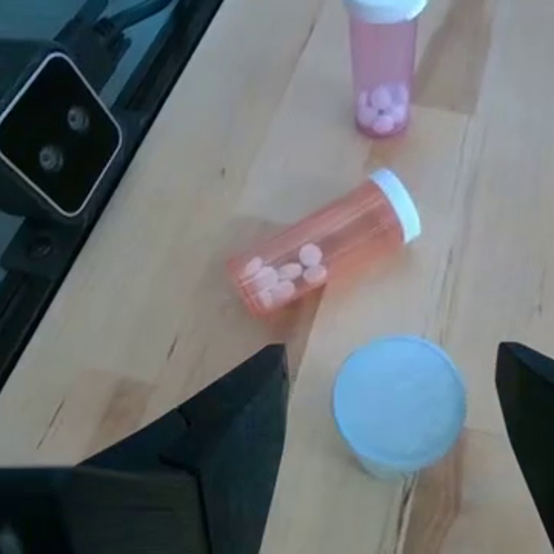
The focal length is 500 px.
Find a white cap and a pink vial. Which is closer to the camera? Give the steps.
White cap: at (400, 403), depth ≈ 9.6 cm
Pink vial: at (382, 63), depth ≈ 17.0 cm
Depths: 9.6 < 17.0
Closer to the camera: white cap
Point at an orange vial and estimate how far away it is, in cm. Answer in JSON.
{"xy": [320, 254], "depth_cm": 17.0}
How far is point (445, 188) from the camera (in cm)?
18.9
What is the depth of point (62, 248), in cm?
18.0
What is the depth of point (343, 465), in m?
0.146
